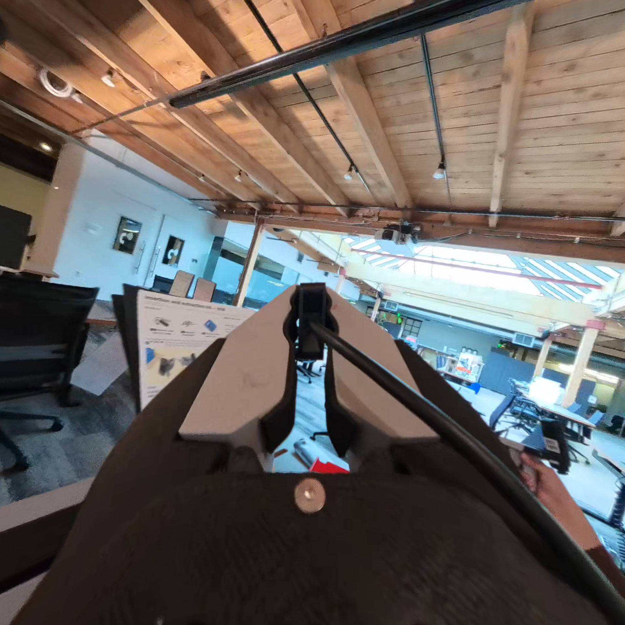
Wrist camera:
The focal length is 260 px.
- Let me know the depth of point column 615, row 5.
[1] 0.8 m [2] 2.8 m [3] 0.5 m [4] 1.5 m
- 4
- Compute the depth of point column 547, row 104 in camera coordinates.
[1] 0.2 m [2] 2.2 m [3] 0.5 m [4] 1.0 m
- 2
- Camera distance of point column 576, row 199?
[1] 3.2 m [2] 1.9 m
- 1
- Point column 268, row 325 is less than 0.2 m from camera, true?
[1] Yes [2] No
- 1
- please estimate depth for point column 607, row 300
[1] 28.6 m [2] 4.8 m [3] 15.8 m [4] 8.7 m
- 2
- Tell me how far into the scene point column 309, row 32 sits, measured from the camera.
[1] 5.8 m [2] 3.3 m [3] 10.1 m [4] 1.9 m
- 4
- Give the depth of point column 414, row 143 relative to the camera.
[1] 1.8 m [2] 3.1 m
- 2
